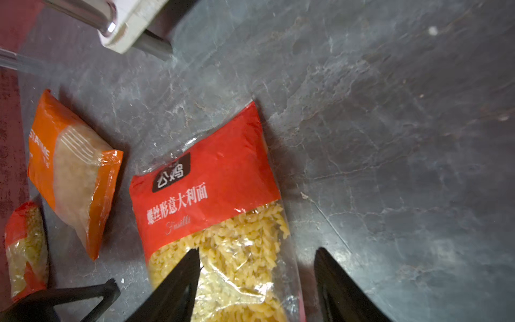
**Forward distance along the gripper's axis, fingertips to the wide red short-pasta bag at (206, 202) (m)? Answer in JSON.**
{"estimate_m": 0.062}

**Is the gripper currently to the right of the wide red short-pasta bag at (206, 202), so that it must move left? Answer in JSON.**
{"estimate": true}

